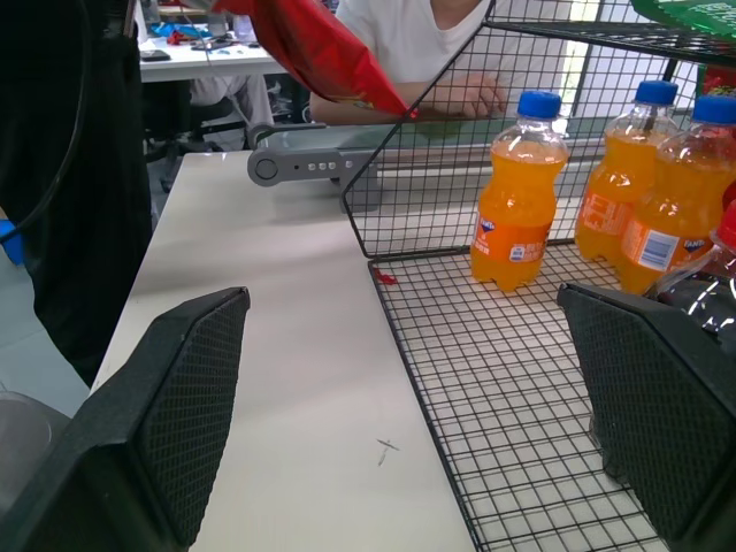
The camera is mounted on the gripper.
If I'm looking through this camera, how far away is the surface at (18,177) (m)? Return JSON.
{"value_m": 0.722}

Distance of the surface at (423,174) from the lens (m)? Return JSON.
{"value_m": 0.532}

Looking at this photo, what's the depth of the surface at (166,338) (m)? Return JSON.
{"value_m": 0.070}

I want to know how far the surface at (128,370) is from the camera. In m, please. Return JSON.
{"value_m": 0.065}

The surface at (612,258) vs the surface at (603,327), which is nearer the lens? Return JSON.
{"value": "surface at (603,327)"}

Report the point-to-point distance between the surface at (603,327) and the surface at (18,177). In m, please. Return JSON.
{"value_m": 0.889}

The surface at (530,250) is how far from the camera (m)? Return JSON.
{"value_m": 0.366}

